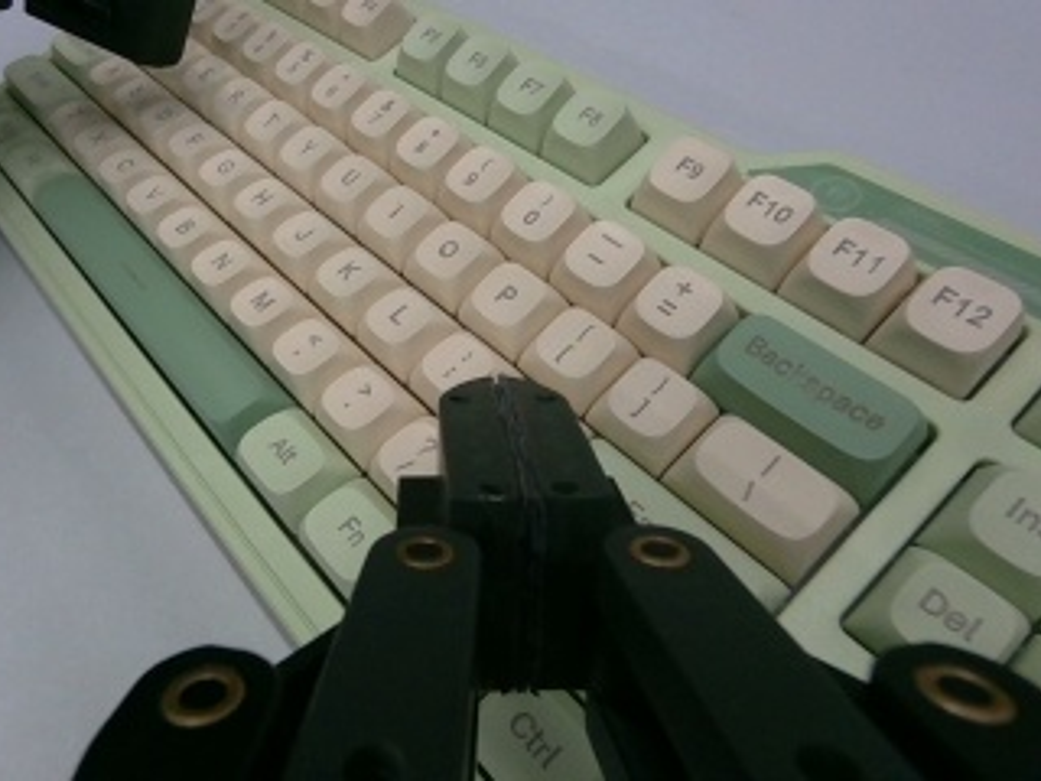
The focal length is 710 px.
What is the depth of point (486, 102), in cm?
18.0
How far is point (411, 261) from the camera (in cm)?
16.2
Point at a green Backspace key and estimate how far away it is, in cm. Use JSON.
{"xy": [808, 401], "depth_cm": 12.1}
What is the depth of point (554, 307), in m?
0.147
